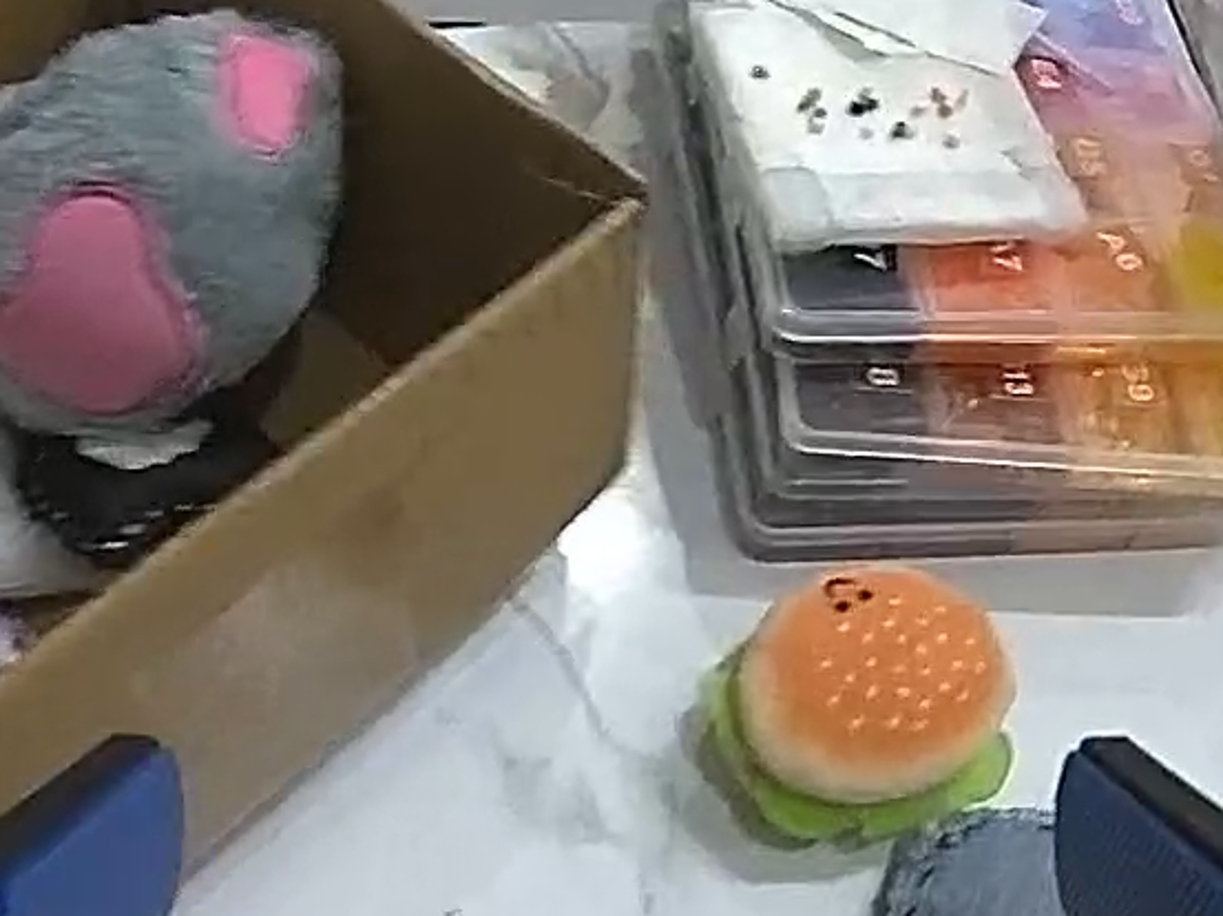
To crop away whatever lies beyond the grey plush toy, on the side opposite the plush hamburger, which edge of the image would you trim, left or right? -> left
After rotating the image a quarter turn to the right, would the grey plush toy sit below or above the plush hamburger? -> above
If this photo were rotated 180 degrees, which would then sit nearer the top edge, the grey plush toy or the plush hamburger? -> the plush hamburger
